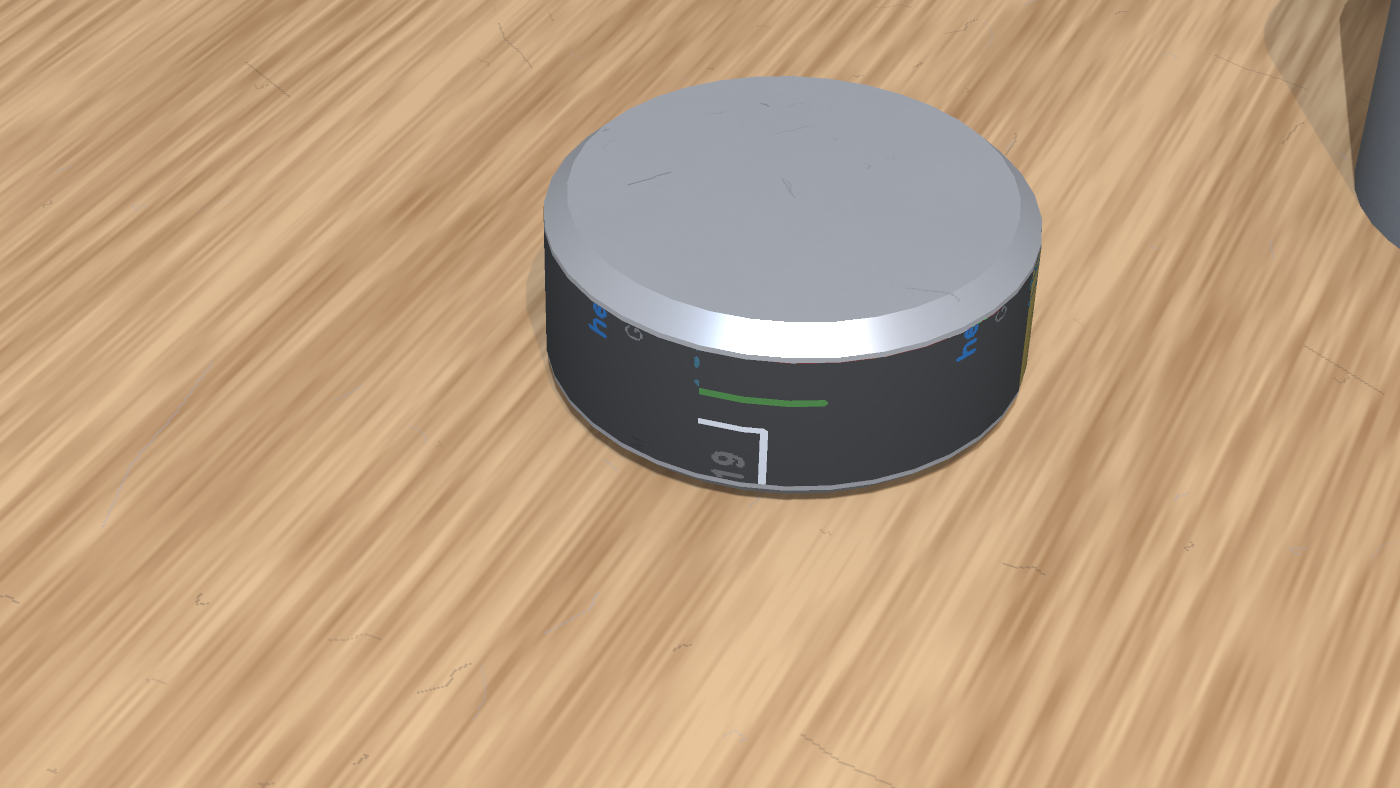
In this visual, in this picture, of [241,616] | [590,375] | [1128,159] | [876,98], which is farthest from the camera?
[1128,159]

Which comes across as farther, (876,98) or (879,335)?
(876,98)

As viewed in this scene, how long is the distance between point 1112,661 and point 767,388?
6.8 centimetres

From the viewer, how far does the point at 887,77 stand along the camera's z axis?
0.515 meters

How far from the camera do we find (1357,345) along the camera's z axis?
442 mm

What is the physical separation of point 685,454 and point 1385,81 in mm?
162

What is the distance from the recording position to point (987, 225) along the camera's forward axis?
16.03 inches

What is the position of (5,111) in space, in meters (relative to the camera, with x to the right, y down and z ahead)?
(-0.141, -0.058, 0.497)

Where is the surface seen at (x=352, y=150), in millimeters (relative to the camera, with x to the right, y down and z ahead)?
(-69, -49, 488)

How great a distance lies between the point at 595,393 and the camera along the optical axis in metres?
0.407

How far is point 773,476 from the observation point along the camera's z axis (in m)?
0.398

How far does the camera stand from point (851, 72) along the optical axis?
516 millimetres

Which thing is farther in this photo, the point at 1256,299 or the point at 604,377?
the point at 1256,299

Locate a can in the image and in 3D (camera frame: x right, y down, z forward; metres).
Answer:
(790, 283), at (0.015, -0.018, 0.393)

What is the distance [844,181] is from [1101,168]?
9.1 centimetres

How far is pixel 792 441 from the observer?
393 millimetres

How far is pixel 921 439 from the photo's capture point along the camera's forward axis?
15.75 inches
